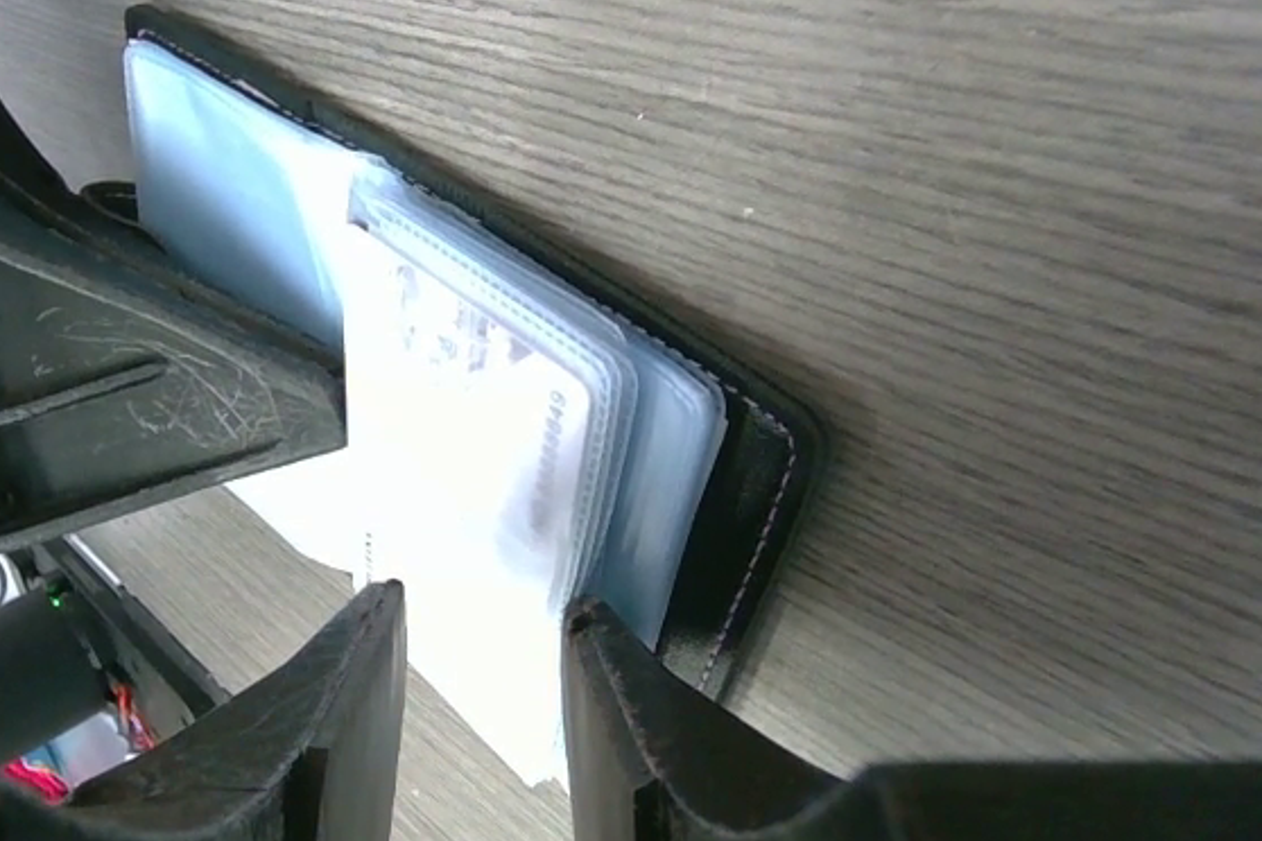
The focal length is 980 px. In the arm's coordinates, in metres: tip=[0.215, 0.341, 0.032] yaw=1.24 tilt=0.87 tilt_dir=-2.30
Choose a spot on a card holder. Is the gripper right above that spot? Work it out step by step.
Card holder: at (761, 480)
Where the gripper would land: (547, 570)
Offset right in the picture ≈ 0.034 m
Offset up in the picture ≈ 0.032 m
Picture right, in the arm's axes = (cos(yaw), sin(yaw)) = (cos(1.24), sin(1.24)) = (0.325, 0.946)
Picture up, in the arm's axes = (-sin(yaw), cos(yaw)) = (-0.946, 0.325)
Move = offset right × picture right + offset up × picture up = 0.034 × (0.325, 0.946) + 0.032 × (-0.946, 0.325) = (-0.019, 0.043) m
Goal = tip + move = (0.215, 0.341) + (-0.019, 0.043) = (0.196, 0.384) m
Distance to move = √((-0.019)² + 0.043²) = 0.047 m
Lined up (within 0.02 m)? 0.047 ≥ 0.02, so no
